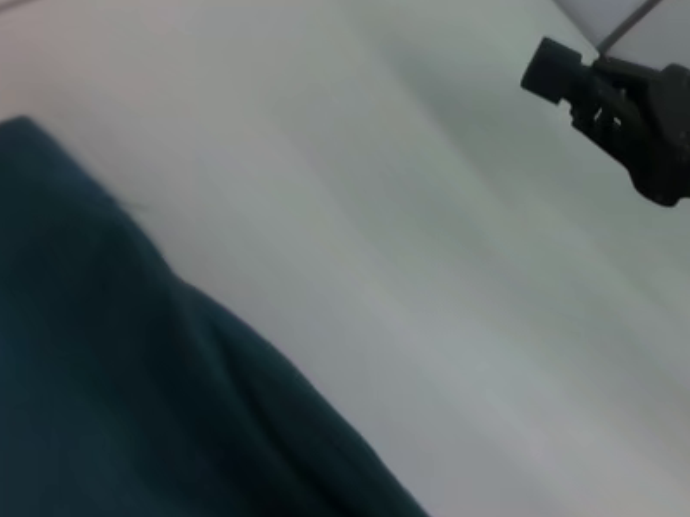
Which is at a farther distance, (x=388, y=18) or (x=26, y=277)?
(x=388, y=18)

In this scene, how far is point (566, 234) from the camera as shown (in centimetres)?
58.5

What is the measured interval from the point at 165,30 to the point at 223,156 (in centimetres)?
7.4

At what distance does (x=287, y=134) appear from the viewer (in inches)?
20.51

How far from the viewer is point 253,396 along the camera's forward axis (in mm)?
435

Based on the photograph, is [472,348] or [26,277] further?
[472,348]

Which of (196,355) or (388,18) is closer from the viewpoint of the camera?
(196,355)

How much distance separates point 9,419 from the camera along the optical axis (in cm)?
38.9

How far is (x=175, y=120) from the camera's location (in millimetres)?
491

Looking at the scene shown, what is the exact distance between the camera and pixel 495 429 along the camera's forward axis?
0.494 metres

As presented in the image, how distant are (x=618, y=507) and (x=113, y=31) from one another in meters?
0.330

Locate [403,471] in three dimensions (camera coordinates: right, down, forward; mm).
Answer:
(26, 92, 460)

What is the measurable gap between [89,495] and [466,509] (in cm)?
16.5

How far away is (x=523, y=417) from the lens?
50.5 centimetres

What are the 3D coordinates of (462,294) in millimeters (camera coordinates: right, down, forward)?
(59, 18, 525)

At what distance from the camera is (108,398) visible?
40.9 cm

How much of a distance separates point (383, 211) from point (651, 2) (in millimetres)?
252

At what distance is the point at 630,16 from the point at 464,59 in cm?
12.7

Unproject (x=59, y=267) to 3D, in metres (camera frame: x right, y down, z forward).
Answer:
(-0.112, 0.003, 0.425)

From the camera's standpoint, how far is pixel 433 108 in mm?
583

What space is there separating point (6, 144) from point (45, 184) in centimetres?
2.3
